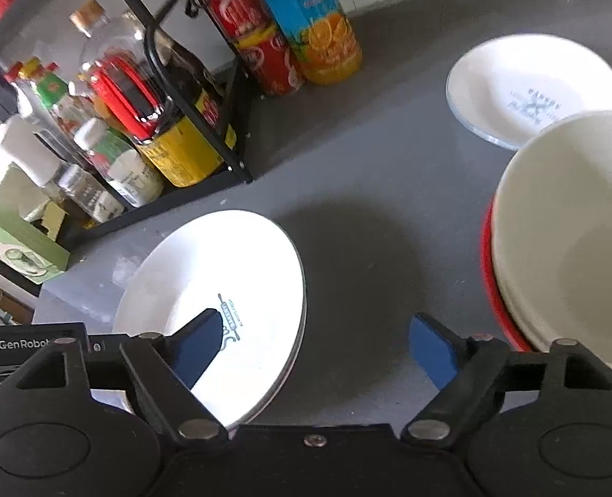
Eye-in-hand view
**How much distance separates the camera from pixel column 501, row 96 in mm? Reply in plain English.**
It's about 327 mm away.

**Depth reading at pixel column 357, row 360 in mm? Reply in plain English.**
Roughly 273 mm.

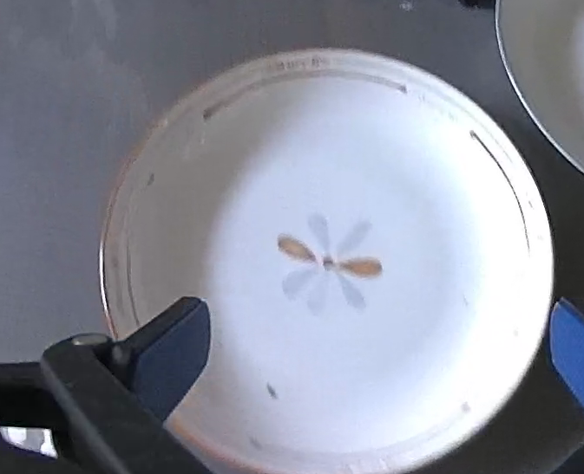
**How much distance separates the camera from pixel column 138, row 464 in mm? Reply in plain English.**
It's about 69 mm away.

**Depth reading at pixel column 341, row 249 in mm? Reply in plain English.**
Roughly 303 mm.

